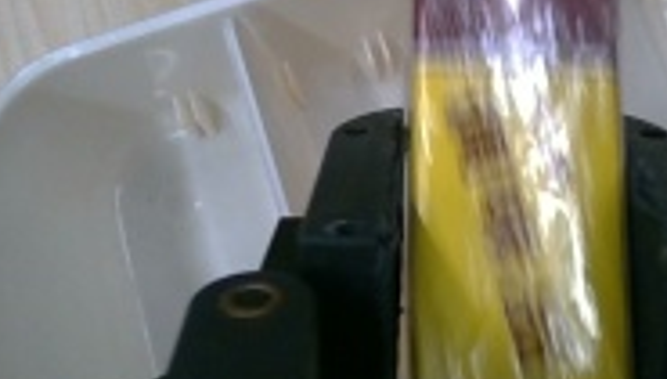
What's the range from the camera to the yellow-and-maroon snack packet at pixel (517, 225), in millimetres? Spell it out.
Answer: eighty-five millimetres
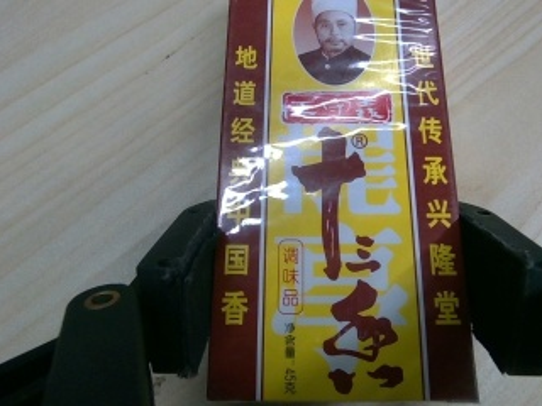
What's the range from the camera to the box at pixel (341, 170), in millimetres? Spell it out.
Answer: eighty-one millimetres
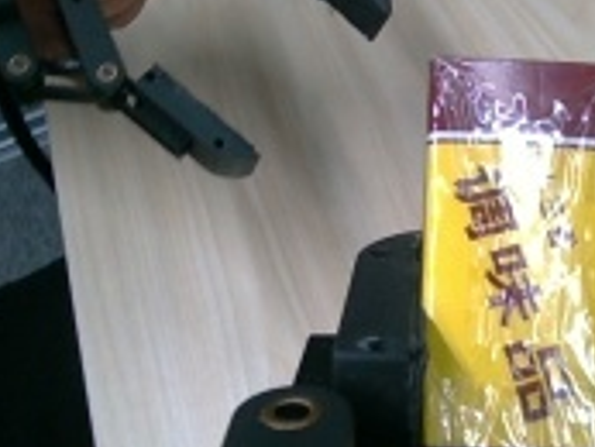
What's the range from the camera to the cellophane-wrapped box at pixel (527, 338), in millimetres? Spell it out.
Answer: eighty-three millimetres
